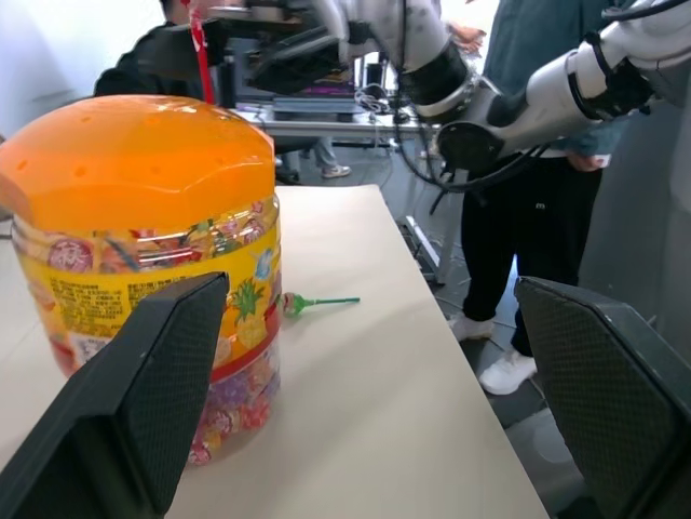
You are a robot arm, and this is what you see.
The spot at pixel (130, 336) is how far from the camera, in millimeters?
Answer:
around 67 millimeters
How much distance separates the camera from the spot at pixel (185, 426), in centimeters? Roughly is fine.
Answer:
around 7 centimeters
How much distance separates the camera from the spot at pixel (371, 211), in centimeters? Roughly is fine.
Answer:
around 68 centimeters
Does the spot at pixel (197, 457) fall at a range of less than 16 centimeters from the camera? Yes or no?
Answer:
no
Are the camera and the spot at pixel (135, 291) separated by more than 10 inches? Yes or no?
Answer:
no
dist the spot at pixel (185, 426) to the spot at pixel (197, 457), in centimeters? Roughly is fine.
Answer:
around 22 centimeters
